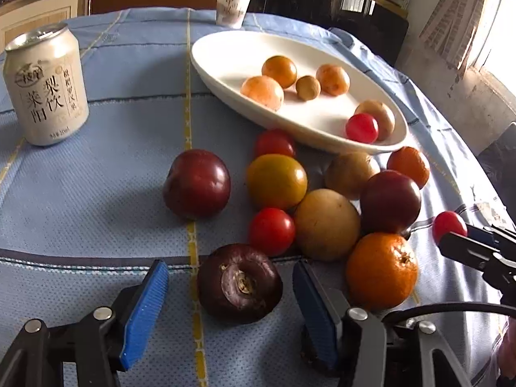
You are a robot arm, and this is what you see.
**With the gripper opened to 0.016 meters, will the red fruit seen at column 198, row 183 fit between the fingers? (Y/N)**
N.

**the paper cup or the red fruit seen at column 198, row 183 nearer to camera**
red fruit

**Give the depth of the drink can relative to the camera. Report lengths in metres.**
0.120

